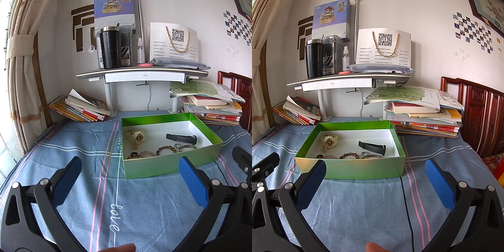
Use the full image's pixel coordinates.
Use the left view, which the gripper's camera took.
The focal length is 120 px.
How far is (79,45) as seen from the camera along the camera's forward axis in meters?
0.515

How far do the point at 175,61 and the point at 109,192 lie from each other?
17.58 inches

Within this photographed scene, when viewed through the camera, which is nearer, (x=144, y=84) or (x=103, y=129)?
(x=103, y=129)

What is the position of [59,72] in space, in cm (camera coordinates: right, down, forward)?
(-40.8, -32.2, 59.0)

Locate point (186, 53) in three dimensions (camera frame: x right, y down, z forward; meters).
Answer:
(0.272, -0.325, 0.410)

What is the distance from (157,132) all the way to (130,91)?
0.307 meters

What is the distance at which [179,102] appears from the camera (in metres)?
0.590

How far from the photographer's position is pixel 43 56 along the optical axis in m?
0.419

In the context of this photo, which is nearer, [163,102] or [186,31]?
[186,31]

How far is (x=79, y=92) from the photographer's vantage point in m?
0.638

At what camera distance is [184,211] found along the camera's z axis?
0.179 m

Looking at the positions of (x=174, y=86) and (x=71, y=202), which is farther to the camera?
(x=174, y=86)

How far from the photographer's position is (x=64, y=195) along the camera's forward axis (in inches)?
2.70

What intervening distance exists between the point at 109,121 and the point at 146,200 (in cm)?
37.6

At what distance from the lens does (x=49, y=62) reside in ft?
1.565

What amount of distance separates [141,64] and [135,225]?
477 mm

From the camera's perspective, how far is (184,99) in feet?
1.526
